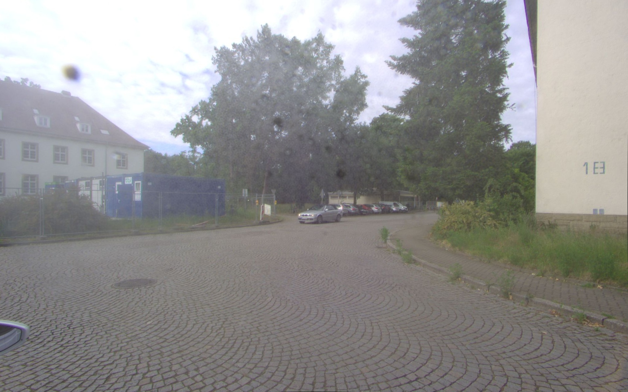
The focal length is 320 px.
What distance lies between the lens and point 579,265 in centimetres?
645

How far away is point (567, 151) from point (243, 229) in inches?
619

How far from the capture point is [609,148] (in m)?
12.5

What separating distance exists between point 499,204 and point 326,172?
1283 inches

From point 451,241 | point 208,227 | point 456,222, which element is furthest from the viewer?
point 208,227

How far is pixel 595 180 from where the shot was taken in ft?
41.9

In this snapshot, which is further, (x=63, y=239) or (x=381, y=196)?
(x=381, y=196)

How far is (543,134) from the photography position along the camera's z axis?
13.8 meters

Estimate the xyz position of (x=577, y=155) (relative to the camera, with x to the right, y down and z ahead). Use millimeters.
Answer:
(10734, -1803, 13094)

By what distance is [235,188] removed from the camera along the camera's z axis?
4661 cm

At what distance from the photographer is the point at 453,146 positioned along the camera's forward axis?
15584 millimetres

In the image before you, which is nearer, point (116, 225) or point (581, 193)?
point (581, 193)

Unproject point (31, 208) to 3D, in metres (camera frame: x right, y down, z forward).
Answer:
(-12.30, 0.26, 13.95)

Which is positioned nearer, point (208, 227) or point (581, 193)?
point (581, 193)

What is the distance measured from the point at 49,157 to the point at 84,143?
168 inches

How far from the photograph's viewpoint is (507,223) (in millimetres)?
12187

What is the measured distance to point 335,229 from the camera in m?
19.0

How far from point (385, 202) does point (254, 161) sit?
28631 millimetres

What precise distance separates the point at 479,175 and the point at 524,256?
790 centimetres

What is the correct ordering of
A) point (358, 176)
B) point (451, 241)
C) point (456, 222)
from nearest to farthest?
point (451, 241) → point (456, 222) → point (358, 176)

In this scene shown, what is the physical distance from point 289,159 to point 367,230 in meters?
28.0

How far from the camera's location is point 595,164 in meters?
12.8

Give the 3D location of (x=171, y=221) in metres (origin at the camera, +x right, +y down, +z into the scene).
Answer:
(-8.45, 1.15, 19.06)
